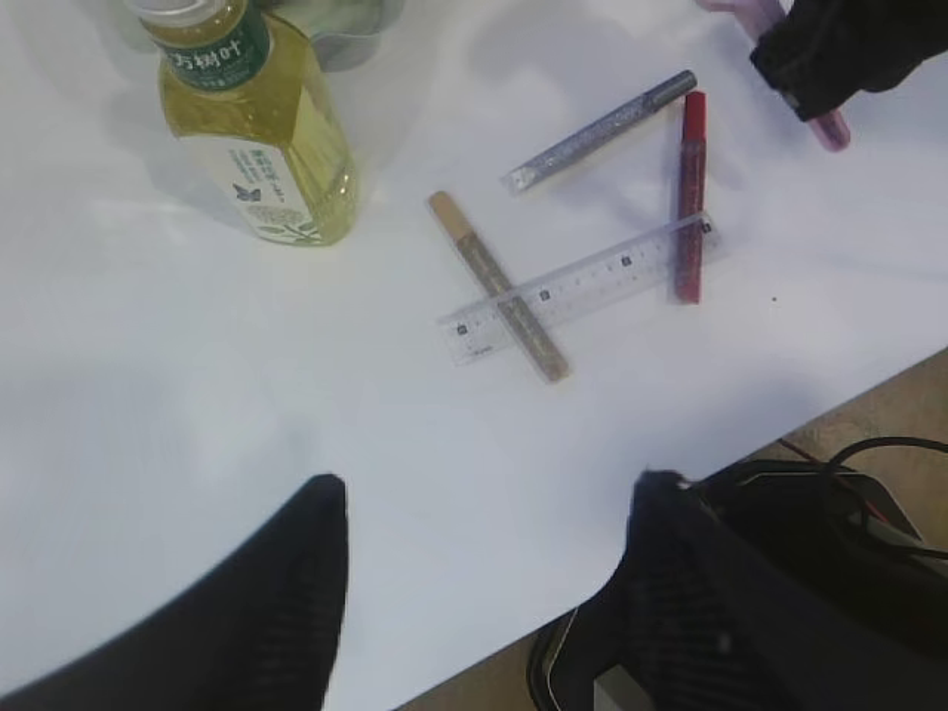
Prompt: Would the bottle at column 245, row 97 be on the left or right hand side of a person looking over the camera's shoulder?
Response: Left.

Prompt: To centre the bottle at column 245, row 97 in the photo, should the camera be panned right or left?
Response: Left.

